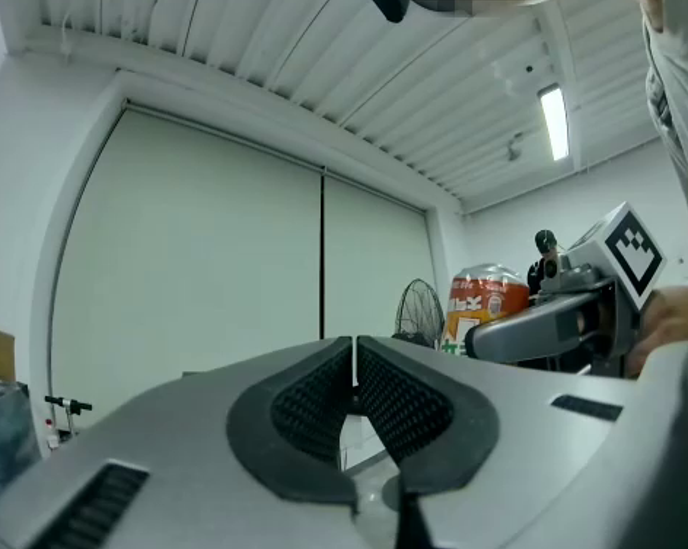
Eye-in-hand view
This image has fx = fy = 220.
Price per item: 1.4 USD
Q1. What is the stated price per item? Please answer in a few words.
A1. 1.4 USD

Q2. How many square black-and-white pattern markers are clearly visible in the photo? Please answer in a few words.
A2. One marker

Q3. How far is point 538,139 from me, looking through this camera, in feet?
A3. 5.5

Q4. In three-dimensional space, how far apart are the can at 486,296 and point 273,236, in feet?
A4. 5.2

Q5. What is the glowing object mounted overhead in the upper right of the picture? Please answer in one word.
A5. Light

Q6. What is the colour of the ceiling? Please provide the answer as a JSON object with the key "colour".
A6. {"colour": "white"}

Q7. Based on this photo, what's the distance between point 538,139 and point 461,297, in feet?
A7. 10.0

